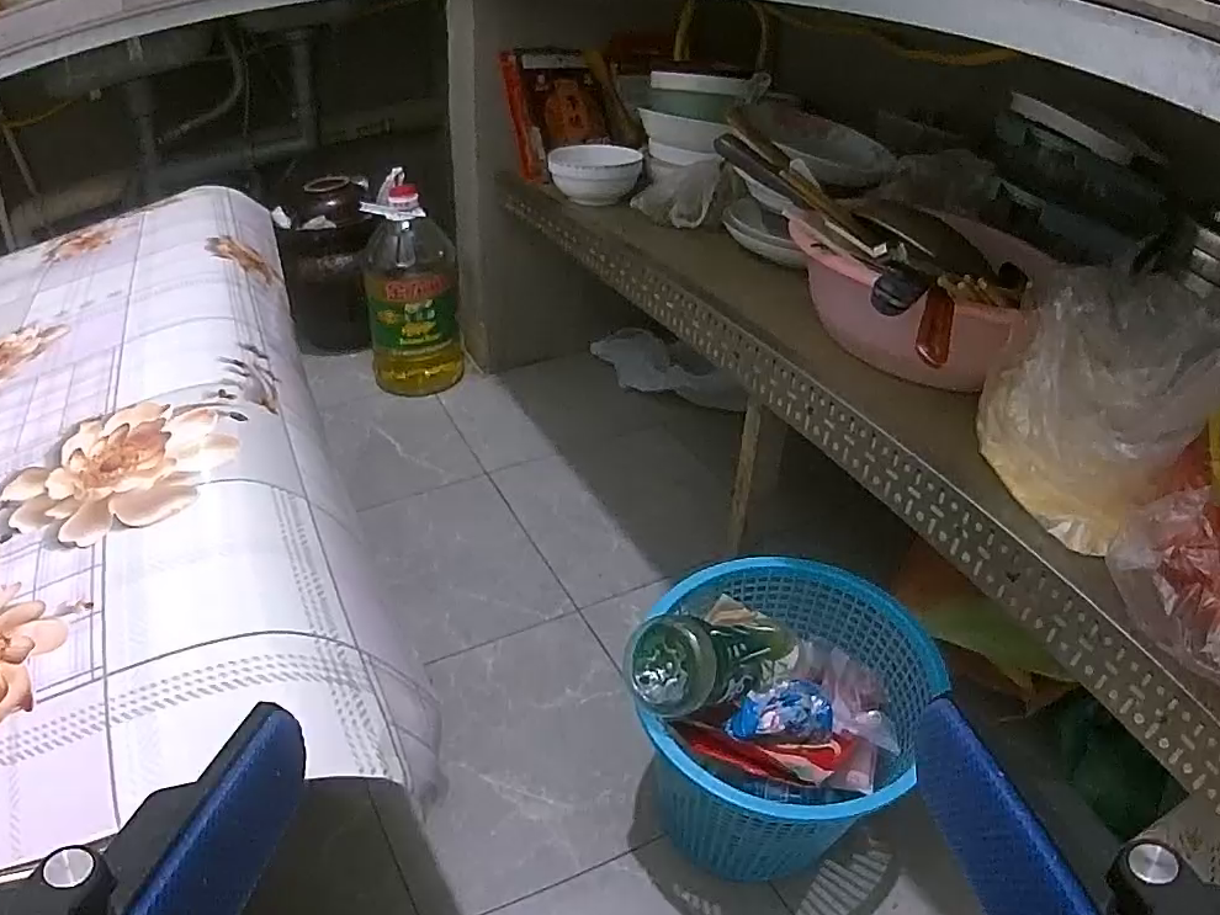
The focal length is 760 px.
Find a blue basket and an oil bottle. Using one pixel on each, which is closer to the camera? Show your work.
Blue basket: pixel (732, 833), depth ≈ 54.1 cm
Oil bottle: pixel (410, 260), depth ≈ 113.4 cm
Comparison: 54.1 < 113.4
Closer to the camera: blue basket
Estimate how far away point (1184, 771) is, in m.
0.348
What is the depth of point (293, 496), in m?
0.318
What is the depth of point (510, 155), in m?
1.079
